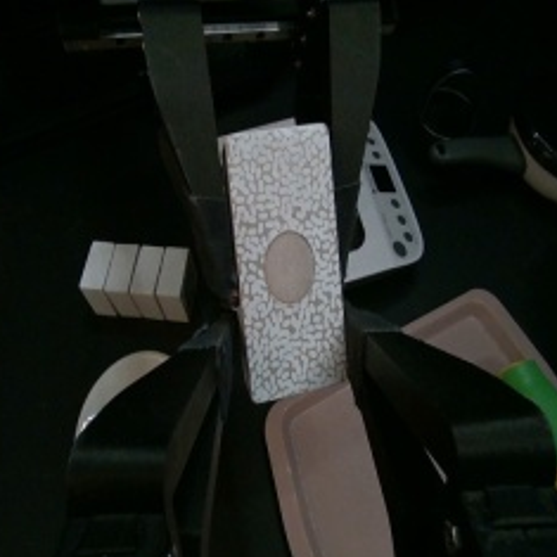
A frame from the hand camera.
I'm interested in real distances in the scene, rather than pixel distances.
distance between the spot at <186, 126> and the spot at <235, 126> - 25 cm
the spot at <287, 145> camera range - 12 cm
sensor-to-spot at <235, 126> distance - 36 cm
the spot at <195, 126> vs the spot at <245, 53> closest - The spot at <195, 126>
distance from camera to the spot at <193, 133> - 12 cm
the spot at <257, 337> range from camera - 12 cm
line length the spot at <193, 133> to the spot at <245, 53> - 28 cm
